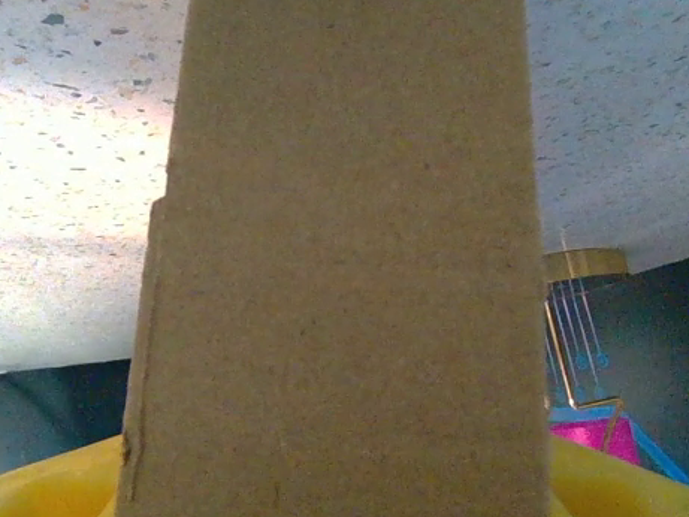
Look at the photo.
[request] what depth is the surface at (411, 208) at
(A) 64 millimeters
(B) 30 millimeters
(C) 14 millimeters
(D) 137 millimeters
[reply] A
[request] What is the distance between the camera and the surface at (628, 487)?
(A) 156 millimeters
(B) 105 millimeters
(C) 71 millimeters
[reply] C
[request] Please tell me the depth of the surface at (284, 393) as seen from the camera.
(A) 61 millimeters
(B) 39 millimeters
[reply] A
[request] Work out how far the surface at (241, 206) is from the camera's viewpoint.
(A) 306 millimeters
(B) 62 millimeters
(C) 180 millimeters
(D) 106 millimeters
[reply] B
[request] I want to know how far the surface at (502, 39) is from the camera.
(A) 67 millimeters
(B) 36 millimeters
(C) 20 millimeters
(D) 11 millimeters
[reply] A
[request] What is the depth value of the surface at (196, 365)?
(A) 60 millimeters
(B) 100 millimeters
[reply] A
